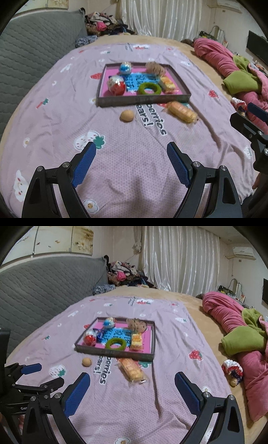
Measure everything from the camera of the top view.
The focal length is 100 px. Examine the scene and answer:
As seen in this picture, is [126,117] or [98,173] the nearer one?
[98,173]

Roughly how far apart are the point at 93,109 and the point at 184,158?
268mm

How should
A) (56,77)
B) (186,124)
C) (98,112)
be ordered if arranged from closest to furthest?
(186,124) < (98,112) < (56,77)

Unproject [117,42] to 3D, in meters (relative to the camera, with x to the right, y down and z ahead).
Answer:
(-0.147, -0.737, 0.851)

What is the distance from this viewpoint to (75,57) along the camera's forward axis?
1.764 feet

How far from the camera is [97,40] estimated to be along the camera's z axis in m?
1.001

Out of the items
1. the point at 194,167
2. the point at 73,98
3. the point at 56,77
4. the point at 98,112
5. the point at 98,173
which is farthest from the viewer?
the point at 56,77

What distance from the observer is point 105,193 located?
0.479 feet

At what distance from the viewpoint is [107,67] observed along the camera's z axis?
0.426 metres

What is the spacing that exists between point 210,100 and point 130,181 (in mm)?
397

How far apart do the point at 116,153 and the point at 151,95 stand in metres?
0.185

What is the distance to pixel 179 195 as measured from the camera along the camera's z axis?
138 mm

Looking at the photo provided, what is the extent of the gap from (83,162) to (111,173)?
0.382ft

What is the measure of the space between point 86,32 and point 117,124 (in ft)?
5.501

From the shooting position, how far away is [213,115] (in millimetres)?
274

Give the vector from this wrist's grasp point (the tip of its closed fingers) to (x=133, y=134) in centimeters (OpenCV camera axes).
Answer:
(0.2, 1.2, 10.6)

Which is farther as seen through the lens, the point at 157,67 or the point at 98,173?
the point at 157,67

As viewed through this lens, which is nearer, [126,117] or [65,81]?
[126,117]

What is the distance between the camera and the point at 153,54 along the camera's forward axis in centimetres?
57.1

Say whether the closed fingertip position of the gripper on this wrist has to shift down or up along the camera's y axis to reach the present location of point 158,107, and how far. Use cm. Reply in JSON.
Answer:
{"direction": "up", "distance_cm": 5.8}

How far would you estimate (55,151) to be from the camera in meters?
0.188

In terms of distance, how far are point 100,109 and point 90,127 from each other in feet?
0.227

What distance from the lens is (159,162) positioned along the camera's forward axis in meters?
0.190

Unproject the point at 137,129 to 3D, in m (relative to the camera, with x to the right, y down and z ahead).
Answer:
(0.013, 0.036, 0.247)

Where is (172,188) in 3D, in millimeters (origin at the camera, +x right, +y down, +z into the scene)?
(76, 139, 150)

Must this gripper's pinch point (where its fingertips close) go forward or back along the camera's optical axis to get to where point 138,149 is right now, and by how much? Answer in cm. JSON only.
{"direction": "forward", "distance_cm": 8.0}

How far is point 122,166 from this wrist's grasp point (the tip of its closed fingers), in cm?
8.9
